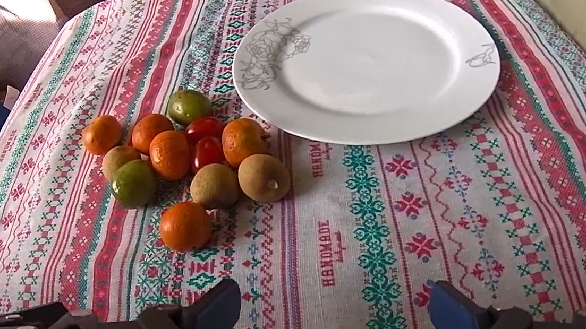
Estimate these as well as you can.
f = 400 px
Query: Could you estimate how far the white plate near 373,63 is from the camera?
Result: 29.2 cm.
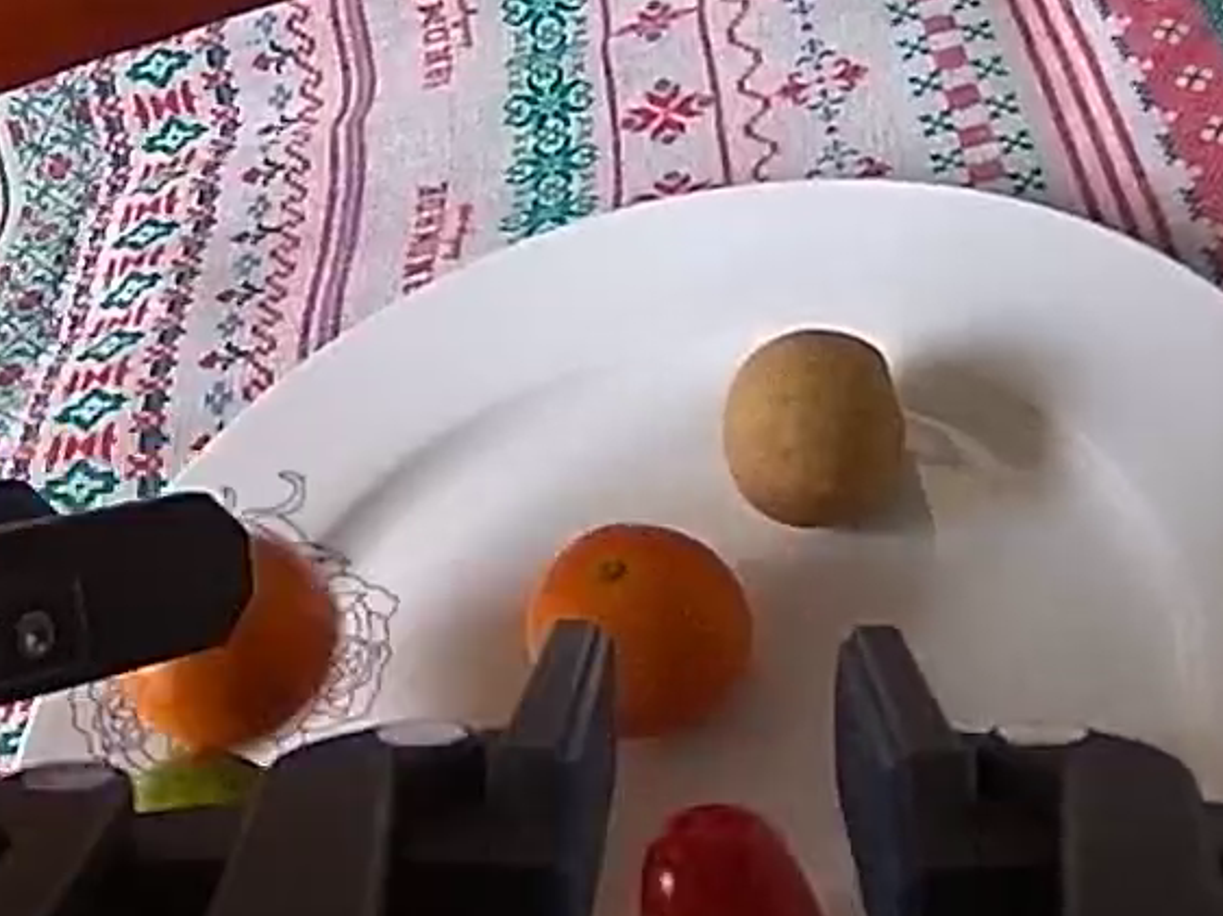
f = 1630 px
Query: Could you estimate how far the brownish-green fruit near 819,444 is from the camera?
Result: 22.5 cm.
